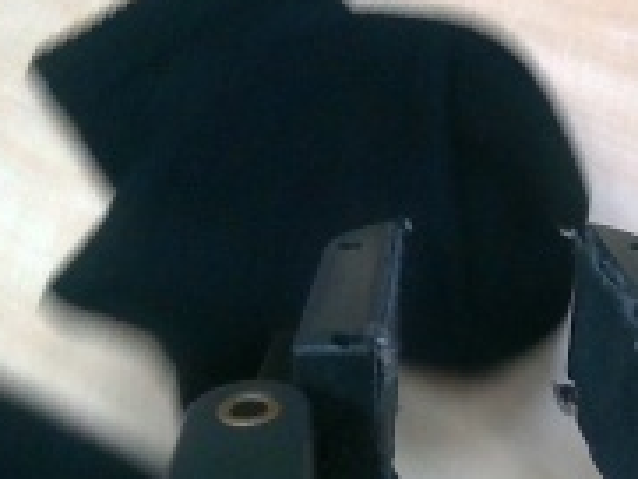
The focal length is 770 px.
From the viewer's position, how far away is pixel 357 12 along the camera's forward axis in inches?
7.40

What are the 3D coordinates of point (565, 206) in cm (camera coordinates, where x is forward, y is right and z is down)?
(15.5, 5.2, -0.7)

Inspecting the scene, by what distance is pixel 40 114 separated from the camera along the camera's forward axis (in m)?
0.196

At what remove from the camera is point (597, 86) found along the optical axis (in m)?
0.170

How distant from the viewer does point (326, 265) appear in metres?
0.093

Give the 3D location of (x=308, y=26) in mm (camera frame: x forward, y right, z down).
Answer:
(187, -2, -51)

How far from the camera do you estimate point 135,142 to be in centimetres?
18.4

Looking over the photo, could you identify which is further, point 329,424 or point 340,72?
point 340,72

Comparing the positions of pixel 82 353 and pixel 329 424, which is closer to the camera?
pixel 329 424

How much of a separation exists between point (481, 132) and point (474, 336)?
0.048 meters

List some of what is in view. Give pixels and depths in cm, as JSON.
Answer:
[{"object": "crumpled sock", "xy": [371, 188], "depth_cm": 16.8}]

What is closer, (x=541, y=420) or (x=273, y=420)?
(x=273, y=420)

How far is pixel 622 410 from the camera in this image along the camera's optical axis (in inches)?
3.18

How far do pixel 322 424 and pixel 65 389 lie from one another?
0.101 metres

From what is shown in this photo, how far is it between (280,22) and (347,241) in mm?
106

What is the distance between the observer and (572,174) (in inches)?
6.27

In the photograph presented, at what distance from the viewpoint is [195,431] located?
0.069 meters
